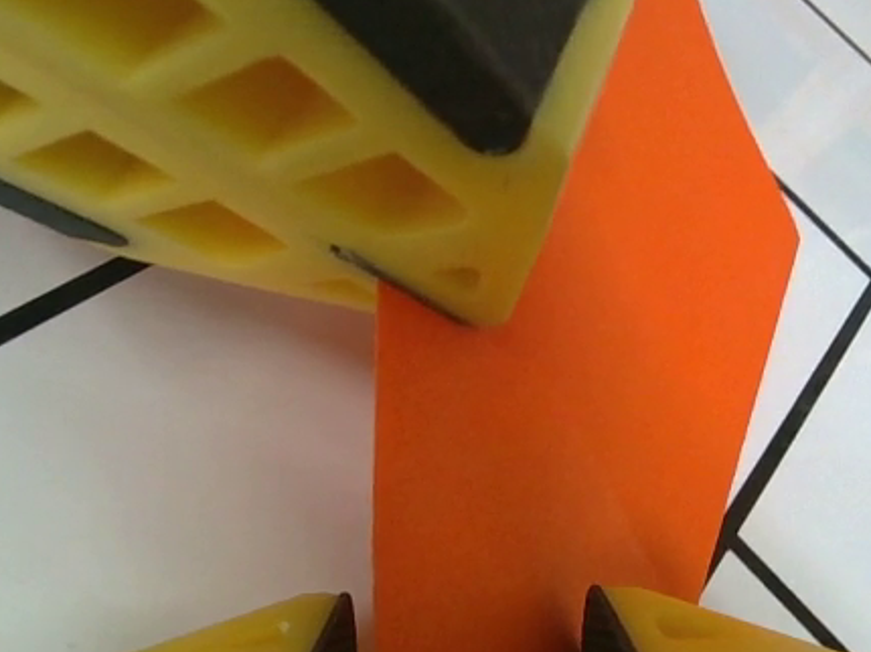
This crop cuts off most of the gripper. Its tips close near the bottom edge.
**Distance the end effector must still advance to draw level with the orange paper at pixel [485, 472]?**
0.3 in more.

